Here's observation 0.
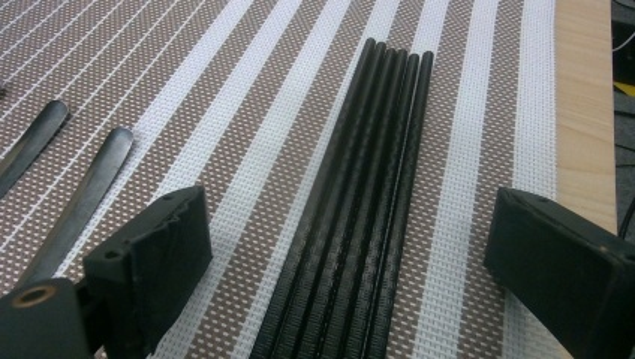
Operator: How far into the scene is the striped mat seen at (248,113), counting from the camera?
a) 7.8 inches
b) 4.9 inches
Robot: b
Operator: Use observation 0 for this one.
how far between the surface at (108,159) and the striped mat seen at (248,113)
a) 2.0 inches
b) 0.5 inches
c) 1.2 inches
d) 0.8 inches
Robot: a
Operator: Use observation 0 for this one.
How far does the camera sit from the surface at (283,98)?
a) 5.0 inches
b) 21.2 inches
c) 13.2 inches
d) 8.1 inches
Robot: a
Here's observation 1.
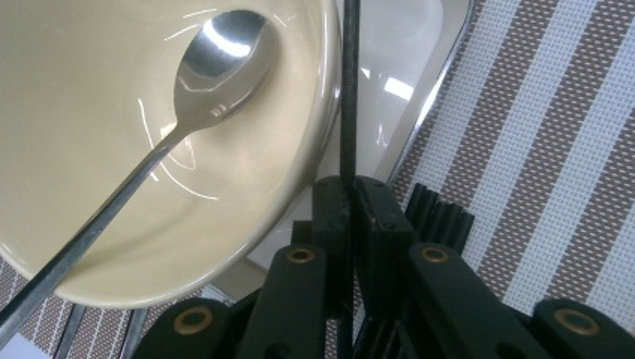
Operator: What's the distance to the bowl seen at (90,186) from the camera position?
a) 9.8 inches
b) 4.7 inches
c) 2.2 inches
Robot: b
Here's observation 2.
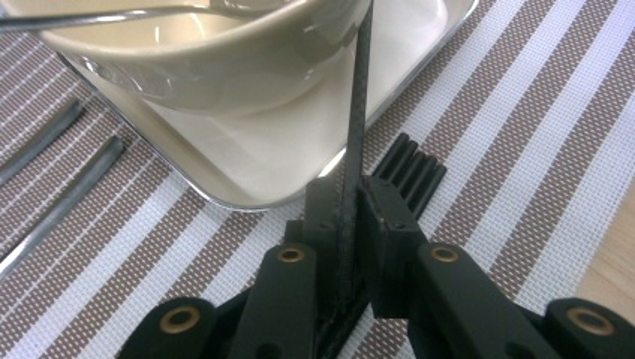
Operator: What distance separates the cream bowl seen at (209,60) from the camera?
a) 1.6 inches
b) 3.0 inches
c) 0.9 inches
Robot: b
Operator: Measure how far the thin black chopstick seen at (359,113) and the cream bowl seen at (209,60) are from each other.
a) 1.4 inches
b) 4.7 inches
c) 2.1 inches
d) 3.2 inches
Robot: c
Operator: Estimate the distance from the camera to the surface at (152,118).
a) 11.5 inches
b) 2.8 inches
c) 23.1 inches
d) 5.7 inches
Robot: d
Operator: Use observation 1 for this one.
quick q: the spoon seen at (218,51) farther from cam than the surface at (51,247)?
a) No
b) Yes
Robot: b
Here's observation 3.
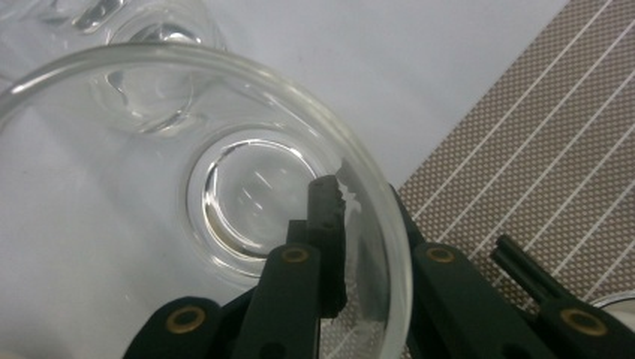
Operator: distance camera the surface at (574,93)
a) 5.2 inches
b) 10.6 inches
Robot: a
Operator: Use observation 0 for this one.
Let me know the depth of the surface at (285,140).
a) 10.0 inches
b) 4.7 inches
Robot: b
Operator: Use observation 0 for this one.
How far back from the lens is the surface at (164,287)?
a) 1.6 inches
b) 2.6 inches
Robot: b
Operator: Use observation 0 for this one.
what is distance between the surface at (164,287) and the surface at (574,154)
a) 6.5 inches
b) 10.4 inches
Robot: a
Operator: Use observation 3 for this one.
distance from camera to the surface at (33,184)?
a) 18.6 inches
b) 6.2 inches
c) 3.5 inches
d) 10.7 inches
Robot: b
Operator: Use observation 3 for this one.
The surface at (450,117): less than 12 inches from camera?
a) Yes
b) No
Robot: a
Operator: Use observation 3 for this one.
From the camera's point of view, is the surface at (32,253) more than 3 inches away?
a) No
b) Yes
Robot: b
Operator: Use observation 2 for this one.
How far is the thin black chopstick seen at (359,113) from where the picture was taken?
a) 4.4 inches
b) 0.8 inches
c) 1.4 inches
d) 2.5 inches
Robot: a
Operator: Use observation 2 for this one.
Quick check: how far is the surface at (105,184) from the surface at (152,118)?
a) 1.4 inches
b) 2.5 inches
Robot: a
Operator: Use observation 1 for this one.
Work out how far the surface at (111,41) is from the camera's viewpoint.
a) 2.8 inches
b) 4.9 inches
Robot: b
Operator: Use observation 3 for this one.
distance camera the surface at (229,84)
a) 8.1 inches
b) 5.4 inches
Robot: b
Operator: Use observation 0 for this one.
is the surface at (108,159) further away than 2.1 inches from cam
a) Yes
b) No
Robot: a
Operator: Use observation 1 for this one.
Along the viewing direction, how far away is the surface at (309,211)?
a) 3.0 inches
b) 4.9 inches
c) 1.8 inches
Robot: b
